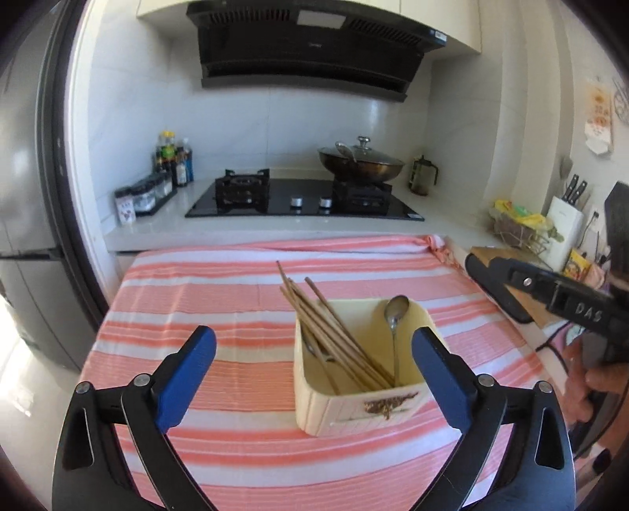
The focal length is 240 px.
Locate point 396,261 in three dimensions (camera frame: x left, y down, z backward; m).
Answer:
(-0.218, 0.003, -0.607)

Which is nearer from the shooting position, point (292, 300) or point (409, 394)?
point (409, 394)

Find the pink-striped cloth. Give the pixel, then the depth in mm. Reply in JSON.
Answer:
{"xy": [235, 291], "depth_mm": 465}

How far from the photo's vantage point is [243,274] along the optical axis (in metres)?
0.511

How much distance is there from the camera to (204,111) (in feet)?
2.791

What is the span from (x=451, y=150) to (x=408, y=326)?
3.106 feet

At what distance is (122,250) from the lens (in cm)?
53.5

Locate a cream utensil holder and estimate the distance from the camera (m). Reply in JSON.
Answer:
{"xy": [354, 409], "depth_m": 0.197}

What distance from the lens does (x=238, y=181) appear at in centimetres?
79.2

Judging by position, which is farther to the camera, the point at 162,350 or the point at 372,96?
the point at 372,96

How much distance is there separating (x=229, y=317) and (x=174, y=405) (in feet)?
1.158

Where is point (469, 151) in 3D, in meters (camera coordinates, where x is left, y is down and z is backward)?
(-0.633, -0.436, -0.754)

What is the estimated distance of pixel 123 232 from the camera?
533mm

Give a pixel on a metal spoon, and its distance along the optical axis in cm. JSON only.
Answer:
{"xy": [395, 310], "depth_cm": 29.0}

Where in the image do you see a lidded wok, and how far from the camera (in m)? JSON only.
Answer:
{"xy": [362, 163], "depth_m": 0.703}

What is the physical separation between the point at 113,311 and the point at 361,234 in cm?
61.9

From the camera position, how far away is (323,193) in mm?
875

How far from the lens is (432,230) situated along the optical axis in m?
0.685

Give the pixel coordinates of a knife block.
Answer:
(564,228)

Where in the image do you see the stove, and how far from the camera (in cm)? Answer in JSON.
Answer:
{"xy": [302, 200], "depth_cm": 77.7}

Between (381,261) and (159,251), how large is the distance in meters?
0.573

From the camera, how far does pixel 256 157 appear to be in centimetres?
101.6

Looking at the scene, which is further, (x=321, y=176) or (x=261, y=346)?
(x=321, y=176)
